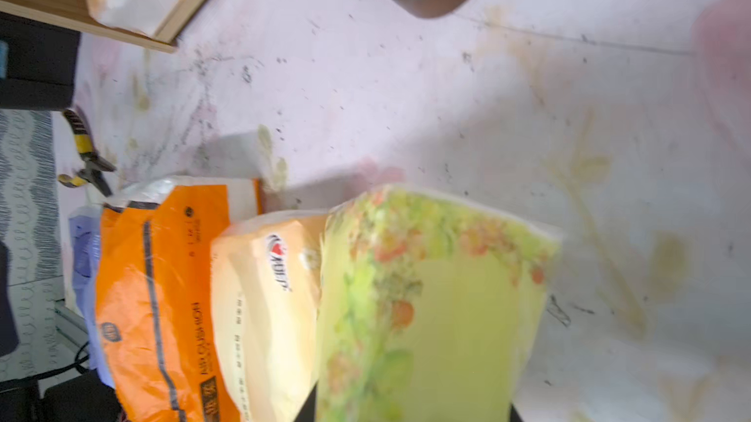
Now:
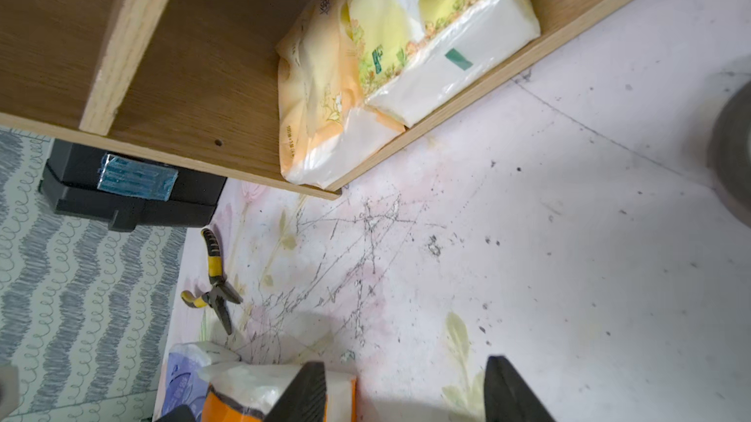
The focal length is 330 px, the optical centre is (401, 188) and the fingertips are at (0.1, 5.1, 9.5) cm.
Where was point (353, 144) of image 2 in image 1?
out of view
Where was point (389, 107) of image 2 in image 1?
out of view
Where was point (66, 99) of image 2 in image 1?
out of view
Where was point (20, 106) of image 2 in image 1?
out of view
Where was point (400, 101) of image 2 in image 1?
out of view
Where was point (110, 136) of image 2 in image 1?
out of view
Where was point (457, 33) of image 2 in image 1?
out of view
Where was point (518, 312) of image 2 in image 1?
[297, 110]
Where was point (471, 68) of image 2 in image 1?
out of view
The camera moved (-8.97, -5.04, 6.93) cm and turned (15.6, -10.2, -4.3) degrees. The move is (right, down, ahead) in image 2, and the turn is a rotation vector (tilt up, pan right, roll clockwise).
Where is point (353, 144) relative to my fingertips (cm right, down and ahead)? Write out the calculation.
Match in image 1: out of view, so can't triangulate
Depth by eye ≈ 22.0 cm
Right of the camera ≈ -3.2 cm
Down from the camera ≈ -2.7 cm
Offset = (right, down, depth) - fingertips = (-3.2, -2.7, 22.0) - (0.1, 5.1, 9.5) = (-3.3, -7.8, 12.5) cm
If I closed now, would that point be between the fingertips? no
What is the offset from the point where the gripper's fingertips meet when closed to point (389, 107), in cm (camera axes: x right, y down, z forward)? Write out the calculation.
Match in image 1: out of view, so can't triangulate
Depth by eye ≈ 19.7 cm
Right of the camera ≈ -0.7 cm
Down from the camera ≈ -4.5 cm
Offset = (right, down, depth) - fingertips = (-0.7, -4.5, 19.7) - (0.1, 5.1, 9.5) = (-0.8, -9.6, 10.2) cm
If I closed now, would that point be between the fingertips? no
